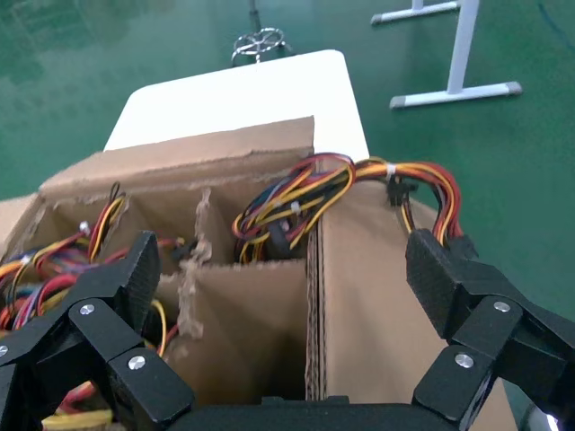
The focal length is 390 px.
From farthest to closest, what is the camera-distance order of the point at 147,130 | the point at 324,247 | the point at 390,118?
the point at 390,118
the point at 147,130
the point at 324,247

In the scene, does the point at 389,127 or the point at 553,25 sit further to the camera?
the point at 553,25

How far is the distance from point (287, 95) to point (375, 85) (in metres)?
1.288

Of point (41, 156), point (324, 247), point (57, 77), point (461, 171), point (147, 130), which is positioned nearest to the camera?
point (324, 247)

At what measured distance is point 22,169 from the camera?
2209mm

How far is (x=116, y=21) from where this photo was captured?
3.586 metres

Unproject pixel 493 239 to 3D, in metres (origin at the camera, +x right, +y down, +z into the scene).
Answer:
(0.674, 0.079, 1.336)

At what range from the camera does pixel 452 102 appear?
184.3 centimetres

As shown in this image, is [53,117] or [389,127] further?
[53,117]

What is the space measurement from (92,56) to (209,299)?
356.5 cm

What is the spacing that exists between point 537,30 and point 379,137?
1155mm

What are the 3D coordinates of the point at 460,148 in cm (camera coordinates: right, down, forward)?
(69.4, -27.0, 163.7)

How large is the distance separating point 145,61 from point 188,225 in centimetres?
303.9

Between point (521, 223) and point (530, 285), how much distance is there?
24.4 centimetres

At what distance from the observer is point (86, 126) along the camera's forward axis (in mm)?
2428

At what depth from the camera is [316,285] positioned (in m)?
0.232

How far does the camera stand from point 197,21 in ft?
10.966

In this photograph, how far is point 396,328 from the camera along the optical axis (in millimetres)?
226

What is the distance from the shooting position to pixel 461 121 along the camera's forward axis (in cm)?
174.8

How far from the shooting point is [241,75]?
0.999m

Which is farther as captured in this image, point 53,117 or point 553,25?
point 53,117

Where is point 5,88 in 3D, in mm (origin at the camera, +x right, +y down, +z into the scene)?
(-2271, -1028, 2969)

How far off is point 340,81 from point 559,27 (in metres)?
1.905
